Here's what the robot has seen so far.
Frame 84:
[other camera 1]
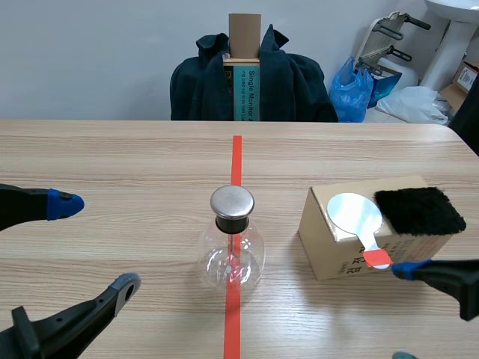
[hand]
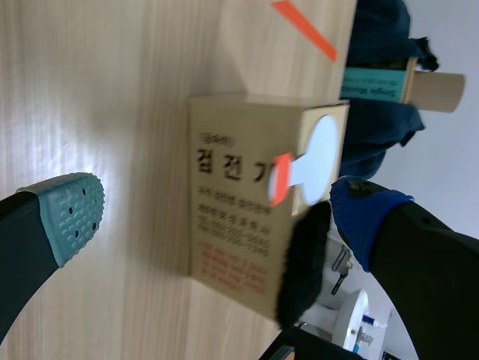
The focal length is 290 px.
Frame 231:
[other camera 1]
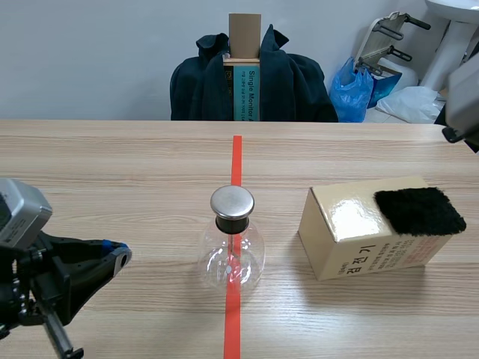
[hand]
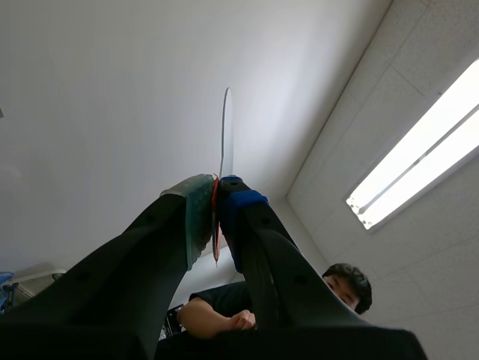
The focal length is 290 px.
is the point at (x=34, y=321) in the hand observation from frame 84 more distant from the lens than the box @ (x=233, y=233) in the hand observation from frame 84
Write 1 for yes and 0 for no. 0
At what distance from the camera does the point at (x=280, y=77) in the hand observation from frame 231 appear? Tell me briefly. 54.7 inches or so.
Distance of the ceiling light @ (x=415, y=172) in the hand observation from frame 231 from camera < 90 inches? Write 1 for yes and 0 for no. 1
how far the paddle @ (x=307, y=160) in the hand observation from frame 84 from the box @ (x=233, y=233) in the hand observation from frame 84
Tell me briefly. Somewhere around 3.4 inches.
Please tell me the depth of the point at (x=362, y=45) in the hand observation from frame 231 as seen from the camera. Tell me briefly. 58.3 inches.
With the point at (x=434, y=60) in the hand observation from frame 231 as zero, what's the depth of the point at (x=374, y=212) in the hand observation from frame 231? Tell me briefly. by 26.7 inches
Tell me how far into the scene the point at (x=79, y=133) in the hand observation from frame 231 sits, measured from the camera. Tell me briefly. 44.5 inches from the camera.
